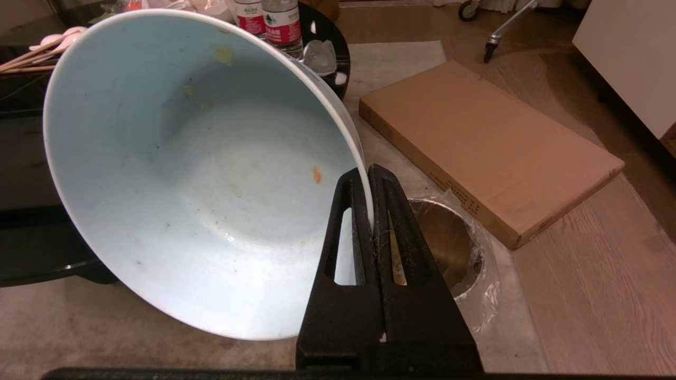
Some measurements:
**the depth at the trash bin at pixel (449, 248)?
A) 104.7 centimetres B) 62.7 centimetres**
B) 62.7 centimetres

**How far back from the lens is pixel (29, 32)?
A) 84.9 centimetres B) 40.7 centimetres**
A) 84.9 centimetres

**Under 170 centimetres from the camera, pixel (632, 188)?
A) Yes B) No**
A) Yes

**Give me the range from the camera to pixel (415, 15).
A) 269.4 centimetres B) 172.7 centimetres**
B) 172.7 centimetres

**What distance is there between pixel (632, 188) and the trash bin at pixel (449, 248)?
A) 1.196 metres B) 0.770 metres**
B) 0.770 metres

